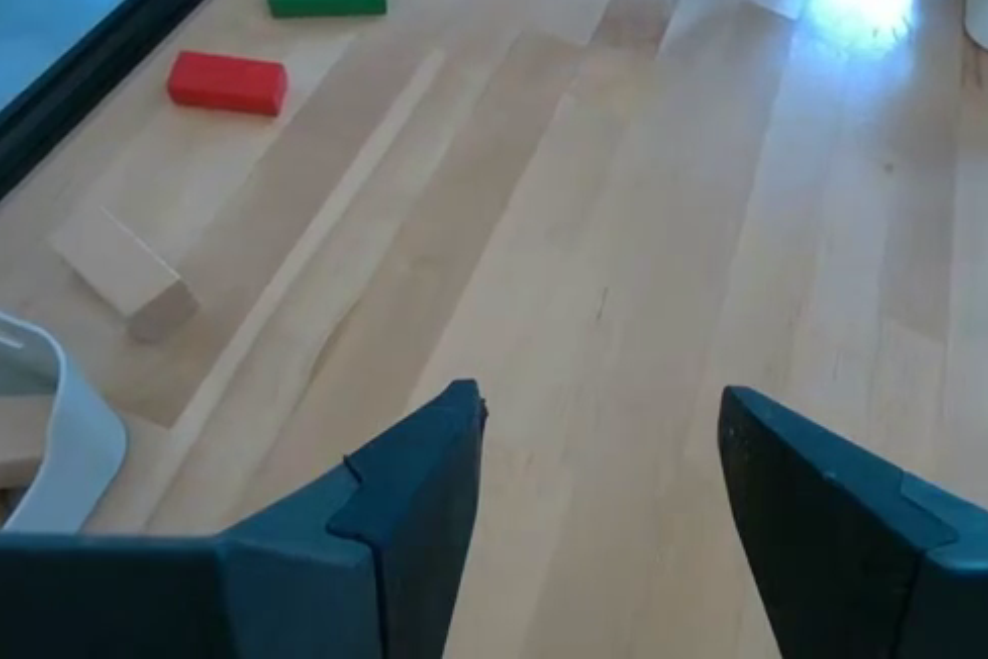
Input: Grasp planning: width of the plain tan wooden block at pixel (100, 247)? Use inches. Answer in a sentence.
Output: From the image, the width of the plain tan wooden block at pixel (100, 247) is estimated at 1.1 in.
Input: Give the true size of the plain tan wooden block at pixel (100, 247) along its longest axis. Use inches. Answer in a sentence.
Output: The physical length of the plain tan wooden block at pixel (100, 247) comes to roughly 2.8 in.
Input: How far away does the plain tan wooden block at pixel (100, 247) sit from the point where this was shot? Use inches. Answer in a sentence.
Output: Relative to the camera, the plain tan wooden block at pixel (100, 247) sits at a depth of 12.1 in.
